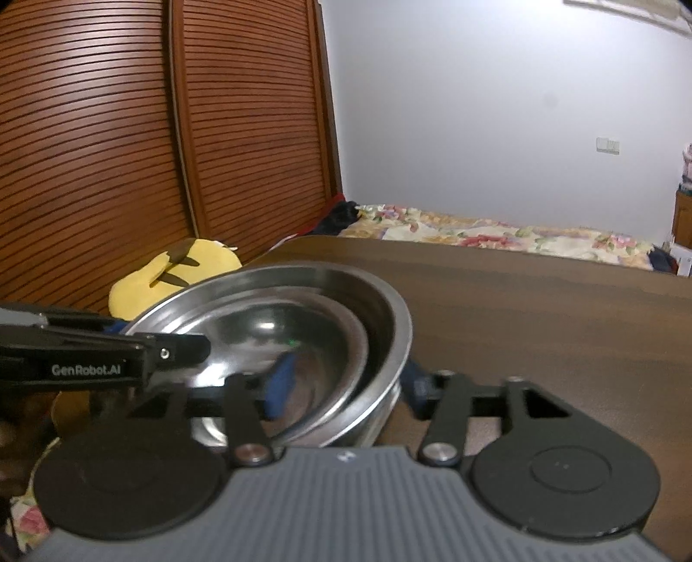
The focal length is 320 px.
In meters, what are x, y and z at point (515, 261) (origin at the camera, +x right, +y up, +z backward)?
(0.210, 0.028, -0.366)

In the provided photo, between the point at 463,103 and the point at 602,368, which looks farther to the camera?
the point at 463,103

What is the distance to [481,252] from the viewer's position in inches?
15.88

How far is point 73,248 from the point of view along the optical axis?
53.9cm

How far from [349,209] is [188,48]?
0.894 meters

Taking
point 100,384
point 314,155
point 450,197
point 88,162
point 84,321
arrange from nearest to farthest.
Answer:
point 100,384
point 84,321
point 88,162
point 314,155
point 450,197

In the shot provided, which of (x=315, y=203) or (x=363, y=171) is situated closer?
(x=315, y=203)

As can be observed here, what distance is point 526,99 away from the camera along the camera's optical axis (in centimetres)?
149.2

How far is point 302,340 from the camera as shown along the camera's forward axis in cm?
19.1

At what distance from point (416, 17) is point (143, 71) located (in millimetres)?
1830

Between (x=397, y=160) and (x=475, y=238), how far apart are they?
1.151 metres

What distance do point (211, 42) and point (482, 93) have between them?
1.611m

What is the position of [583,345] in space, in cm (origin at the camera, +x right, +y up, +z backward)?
(19.6, -5.1, -21.1)

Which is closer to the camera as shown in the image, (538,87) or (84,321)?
(84,321)

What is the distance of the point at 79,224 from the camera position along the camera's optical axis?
543mm

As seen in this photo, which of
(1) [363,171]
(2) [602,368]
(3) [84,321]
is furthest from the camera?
(1) [363,171]

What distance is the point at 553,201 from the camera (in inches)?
66.22

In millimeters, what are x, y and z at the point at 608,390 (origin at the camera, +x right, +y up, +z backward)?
(186, -76, -163)

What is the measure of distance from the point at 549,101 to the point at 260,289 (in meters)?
2.076

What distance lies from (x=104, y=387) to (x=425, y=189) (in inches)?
86.67

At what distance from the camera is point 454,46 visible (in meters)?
1.538

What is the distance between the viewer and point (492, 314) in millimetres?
275

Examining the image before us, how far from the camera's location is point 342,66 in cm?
195.5
